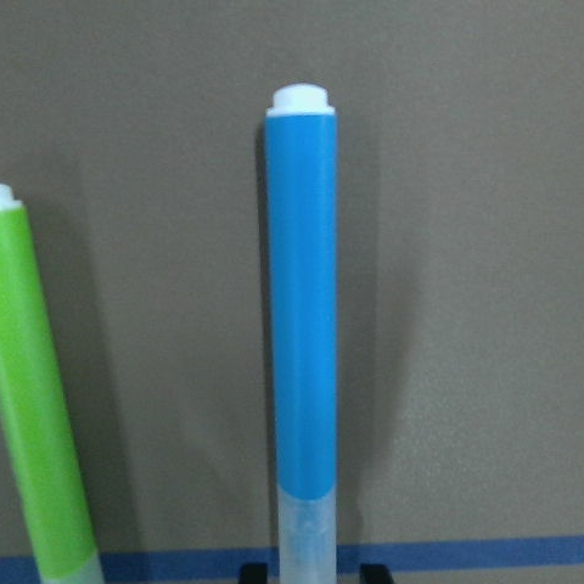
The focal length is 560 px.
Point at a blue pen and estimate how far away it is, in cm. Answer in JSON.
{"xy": [302, 118], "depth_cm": 11.9}
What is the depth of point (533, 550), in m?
0.165
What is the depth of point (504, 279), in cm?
14.4
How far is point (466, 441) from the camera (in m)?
0.155
